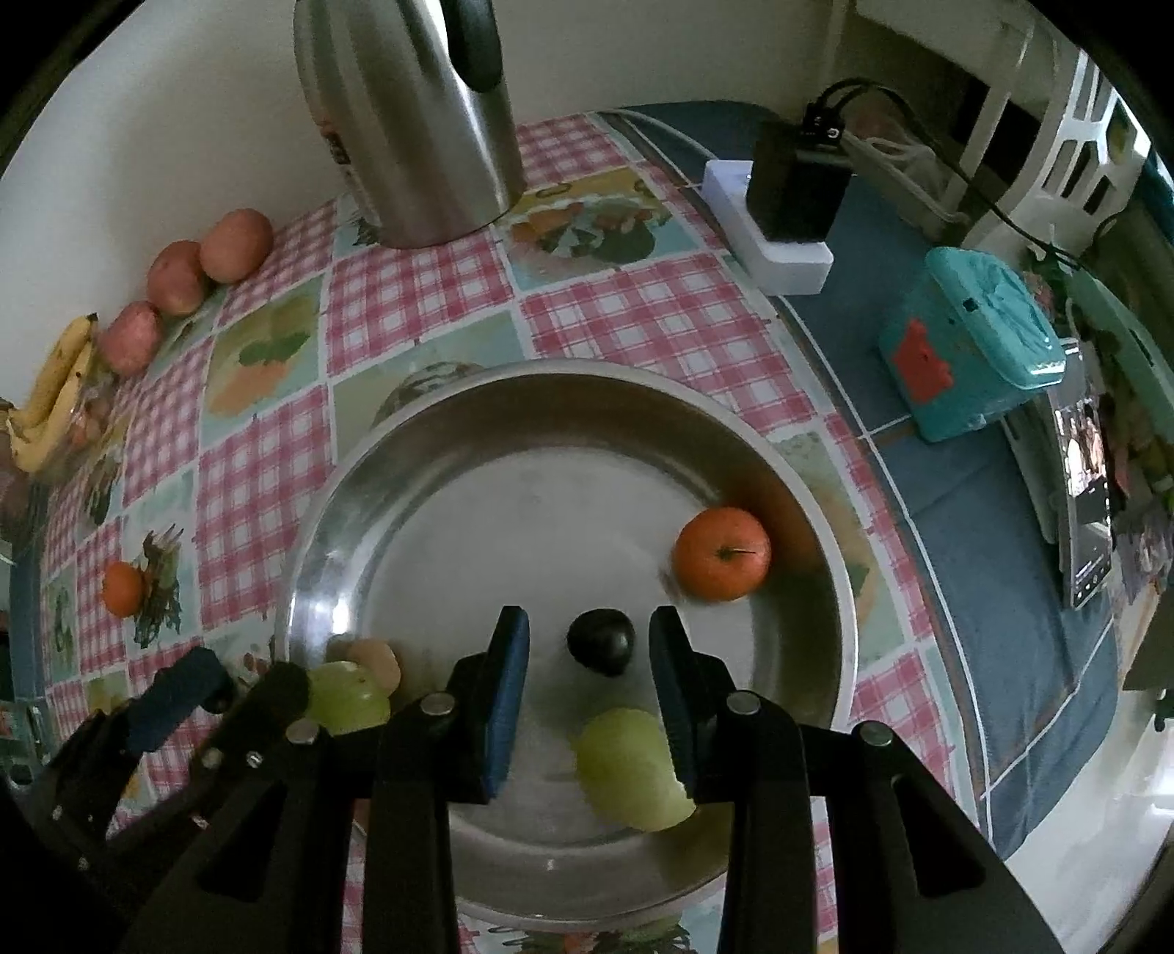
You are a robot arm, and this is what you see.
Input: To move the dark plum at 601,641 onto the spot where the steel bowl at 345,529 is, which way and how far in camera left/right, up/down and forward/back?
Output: 0.113 meters left, 0.038 meters up, 0.022 meters forward
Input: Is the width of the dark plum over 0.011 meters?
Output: Yes
